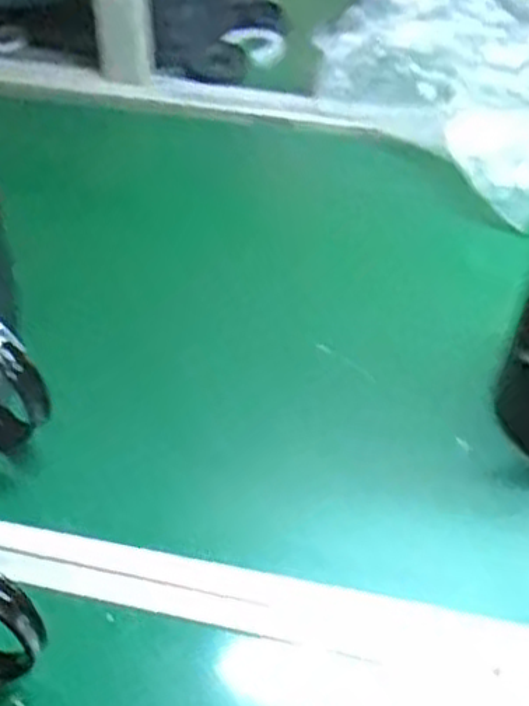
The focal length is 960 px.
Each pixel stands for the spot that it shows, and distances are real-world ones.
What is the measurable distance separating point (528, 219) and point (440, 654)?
0.447 metres

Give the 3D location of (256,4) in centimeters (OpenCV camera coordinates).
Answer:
(-1.0, -36.7, 110.8)

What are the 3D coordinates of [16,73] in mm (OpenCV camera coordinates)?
(-254, -278, 1024)

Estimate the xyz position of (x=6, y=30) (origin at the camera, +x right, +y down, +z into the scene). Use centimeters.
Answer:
(-27.2, -33.1, 106.2)

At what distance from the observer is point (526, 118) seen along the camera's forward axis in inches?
36.21

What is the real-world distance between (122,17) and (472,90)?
13.37 inches

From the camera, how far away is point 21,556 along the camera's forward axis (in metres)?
0.607

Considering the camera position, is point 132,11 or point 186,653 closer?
point 186,653

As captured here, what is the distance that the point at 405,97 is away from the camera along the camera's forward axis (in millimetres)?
934

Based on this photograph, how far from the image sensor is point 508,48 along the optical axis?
974 mm

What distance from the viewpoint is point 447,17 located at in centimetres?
98.7

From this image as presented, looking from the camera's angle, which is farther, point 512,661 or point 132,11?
point 132,11

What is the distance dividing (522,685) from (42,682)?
0.972 ft

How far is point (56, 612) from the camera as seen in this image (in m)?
0.593

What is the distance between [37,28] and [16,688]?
73.5 centimetres

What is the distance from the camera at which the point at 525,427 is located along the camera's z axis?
0.687 meters

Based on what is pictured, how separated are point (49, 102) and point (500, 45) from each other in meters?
0.434

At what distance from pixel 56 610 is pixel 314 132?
1.948 ft

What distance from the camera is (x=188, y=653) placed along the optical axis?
0.588 meters

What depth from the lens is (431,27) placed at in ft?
3.257

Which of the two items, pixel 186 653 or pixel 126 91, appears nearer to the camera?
pixel 186 653
